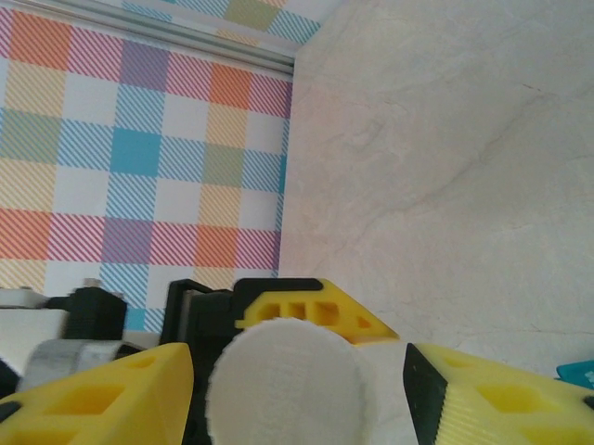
Q: Which object lies further away from the lens, the spot at pixel x=328, y=378 or the spot at pixel x=130, y=83?
A: spot at pixel x=130, y=83
Q: The spot at pixel x=328, y=378 and the spot at pixel x=130, y=83: distance in cm? Number only.
A: 76.8
Q: What's the distance between the spot at pixel x=313, y=197 and the spot at pixel x=445, y=33 in cm? Number only.
A: 32.4
Q: What's the camera depth reading for the spot at pixel x=313, y=197 in cm? Number only.
A: 63.8
Q: Please determine whether the spot at pixel x=117, y=301 is closer to the camera than the spot at pixel x=414, y=197.
A: Yes.
Q: Measured from the camera, is the spot at pixel x=445, y=33 farther than the spot at pixel x=582, y=179?
A: Yes.
Q: Distance between the spot at pixel x=582, y=179 and the spot at pixel x=414, y=197 please
(Unit: cm) Number only.
A: 16.7
